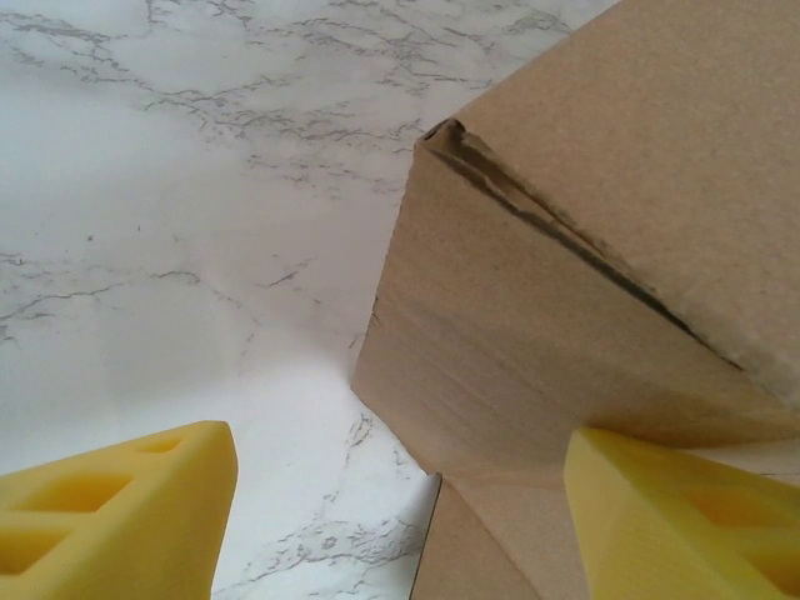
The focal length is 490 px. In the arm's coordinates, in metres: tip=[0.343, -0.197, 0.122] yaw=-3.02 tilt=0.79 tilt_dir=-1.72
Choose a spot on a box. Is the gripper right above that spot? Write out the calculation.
Box: pixel (525, 300)
Where the gripper would land: (332, 430)
Error right in the image ≈ 0.012 m
Error up in the image ≈ 0.025 m
Image right, in the arm's axes = (cos(yaw), sin(yaw)) = (cos(-3.02), sin(-3.02)) = (-0.993, -0.121)
Image up, in the arm's axes = (-sin(yaw), cos(yaw)) = (0.121, -0.993)
Move = error right × image right + error up × image up = 0.012 × (-0.993, -0.121) + 0.025 × (0.121, -0.993) = (-0.009, -0.026) m
New position = tip + move = (0.343, -0.197) + (-0.009, -0.026) = (0.334, -0.223) m
Length of the move = √((-0.009)² + (-0.026)²) = 0.028 m
Lined up (within 0.02 m)? 0.028 ≥ 0.02, so no
